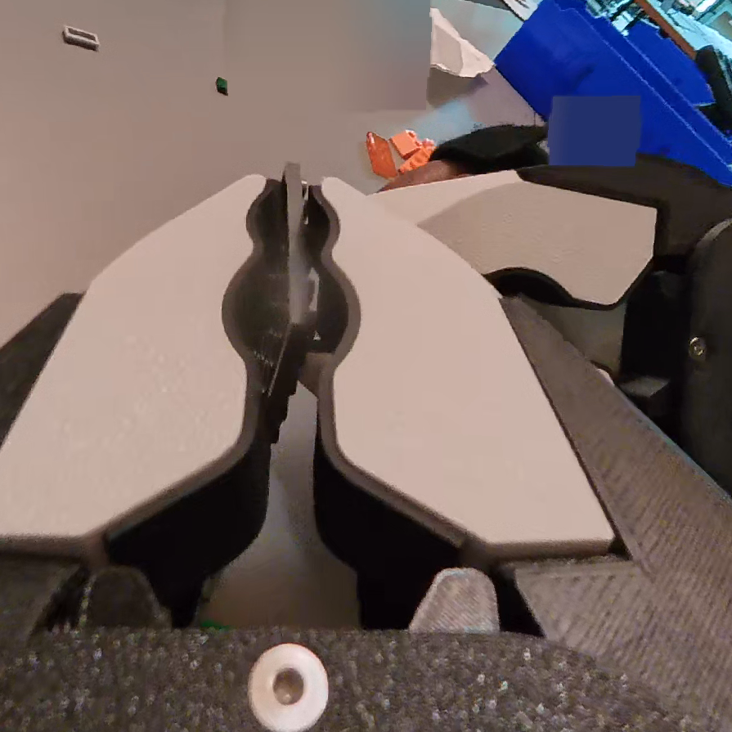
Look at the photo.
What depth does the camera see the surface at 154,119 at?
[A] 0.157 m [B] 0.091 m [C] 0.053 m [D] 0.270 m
D
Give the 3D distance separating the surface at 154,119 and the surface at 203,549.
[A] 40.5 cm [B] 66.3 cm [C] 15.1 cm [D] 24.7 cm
D
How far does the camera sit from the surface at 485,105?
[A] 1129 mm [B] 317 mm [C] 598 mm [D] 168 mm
C
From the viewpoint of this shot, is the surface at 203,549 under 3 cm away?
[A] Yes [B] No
B
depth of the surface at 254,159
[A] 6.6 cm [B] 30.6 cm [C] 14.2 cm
B
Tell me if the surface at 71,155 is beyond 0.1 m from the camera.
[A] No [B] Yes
B
